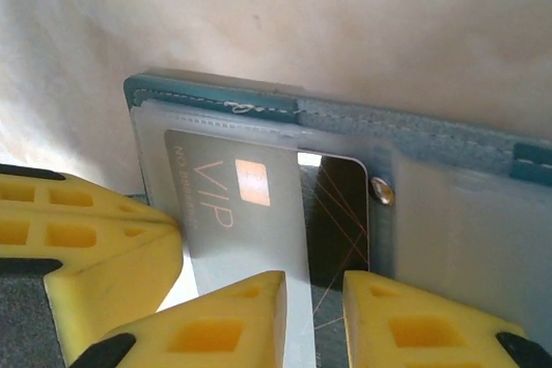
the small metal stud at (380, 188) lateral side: Right.
